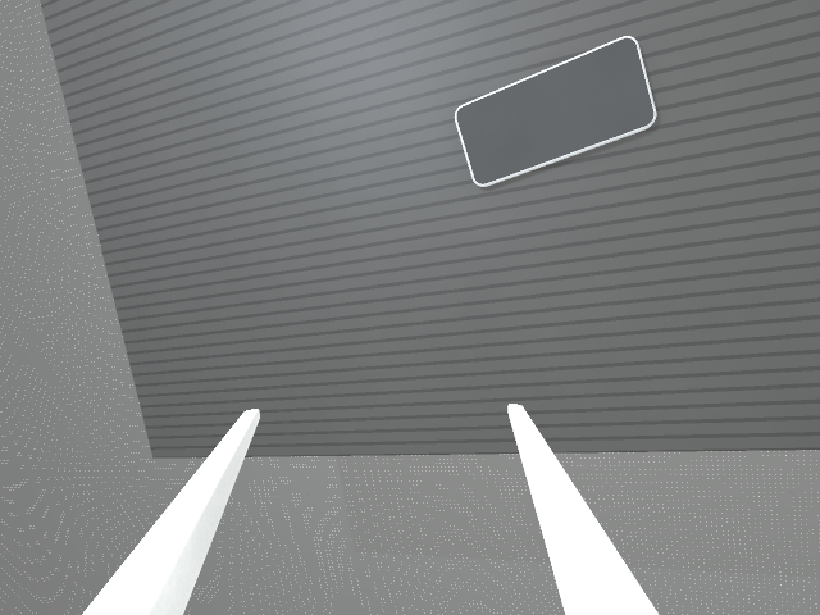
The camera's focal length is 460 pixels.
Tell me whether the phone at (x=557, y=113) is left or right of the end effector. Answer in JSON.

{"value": "right"}

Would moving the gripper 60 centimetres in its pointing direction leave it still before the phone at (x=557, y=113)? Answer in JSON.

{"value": false}

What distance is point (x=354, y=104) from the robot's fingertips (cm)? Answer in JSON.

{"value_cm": 34.4}

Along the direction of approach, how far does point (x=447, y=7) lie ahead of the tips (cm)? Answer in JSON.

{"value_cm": 32.2}

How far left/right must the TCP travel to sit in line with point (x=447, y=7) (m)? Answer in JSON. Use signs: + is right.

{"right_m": 0.044}

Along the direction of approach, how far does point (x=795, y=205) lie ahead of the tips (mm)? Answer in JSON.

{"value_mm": 206}

